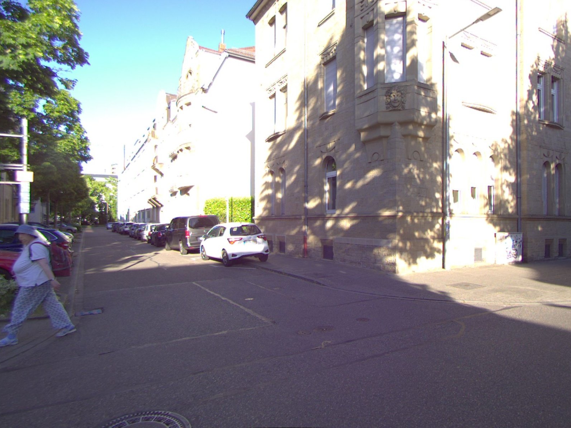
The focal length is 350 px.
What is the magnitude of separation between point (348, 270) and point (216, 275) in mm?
3873

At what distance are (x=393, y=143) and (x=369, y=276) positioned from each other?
12.4 feet

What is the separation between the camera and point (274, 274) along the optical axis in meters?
10.2

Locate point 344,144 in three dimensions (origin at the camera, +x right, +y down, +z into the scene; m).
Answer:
(2.04, -2.29, 12.11)

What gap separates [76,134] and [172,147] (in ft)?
60.5

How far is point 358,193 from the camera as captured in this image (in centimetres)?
1151

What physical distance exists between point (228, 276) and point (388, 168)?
556cm

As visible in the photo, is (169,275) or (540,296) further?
(169,275)

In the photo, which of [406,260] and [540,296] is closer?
[540,296]

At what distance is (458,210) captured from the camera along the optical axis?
1159 centimetres

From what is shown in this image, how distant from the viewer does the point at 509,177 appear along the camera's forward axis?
43.6 ft

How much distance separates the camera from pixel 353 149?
1172 cm

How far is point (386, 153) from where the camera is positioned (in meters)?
10.4

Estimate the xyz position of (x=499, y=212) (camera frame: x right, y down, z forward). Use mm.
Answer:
(7855, -37, 12842)

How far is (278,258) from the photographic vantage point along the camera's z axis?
13.2 metres

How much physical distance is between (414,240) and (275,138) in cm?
825

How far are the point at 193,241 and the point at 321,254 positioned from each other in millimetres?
6745

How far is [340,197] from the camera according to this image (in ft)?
40.6

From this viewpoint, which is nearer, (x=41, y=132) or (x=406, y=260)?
(x=406, y=260)

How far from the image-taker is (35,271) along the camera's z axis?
4.90m

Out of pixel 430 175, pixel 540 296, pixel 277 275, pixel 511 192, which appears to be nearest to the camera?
pixel 540 296

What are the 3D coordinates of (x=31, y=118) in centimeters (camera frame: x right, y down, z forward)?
(-1160, -420, 1622)

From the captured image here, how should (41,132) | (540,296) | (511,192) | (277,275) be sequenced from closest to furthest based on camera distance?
(540,296) < (277,275) < (511,192) < (41,132)
